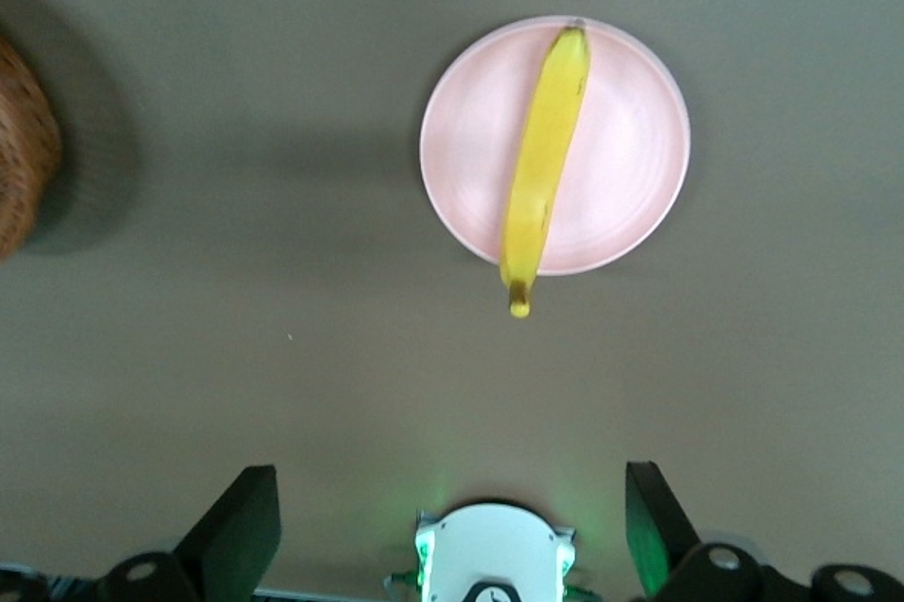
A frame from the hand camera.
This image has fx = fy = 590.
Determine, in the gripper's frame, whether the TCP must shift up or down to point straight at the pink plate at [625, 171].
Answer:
up
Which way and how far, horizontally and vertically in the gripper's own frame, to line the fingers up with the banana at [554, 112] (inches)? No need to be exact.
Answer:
right 2 inches, up 5 inches
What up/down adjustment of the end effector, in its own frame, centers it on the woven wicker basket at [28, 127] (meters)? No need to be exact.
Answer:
up 0.12 meters
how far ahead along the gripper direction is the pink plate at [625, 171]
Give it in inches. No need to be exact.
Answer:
~12 inches
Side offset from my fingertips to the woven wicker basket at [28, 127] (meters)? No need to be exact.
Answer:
left 0.32 meters
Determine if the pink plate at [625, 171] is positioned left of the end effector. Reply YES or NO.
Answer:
NO
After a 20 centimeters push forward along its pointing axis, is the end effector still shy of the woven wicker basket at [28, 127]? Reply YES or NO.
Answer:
YES
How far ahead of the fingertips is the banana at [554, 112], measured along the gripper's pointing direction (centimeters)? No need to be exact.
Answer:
~27 centimeters
